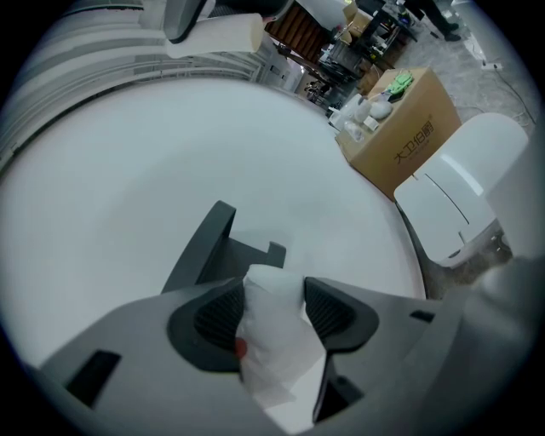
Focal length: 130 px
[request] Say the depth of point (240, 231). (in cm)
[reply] Its depth is about 20.9 cm.
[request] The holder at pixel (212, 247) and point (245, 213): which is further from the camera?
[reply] Point (245, 213) lies farther out.
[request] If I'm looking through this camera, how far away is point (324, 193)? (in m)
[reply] I'd say 0.379 m.
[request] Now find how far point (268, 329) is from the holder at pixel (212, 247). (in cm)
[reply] Around 7.3 cm.
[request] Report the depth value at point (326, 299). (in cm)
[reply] I'd estimate 6.5 cm.
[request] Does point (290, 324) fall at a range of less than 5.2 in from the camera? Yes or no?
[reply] yes
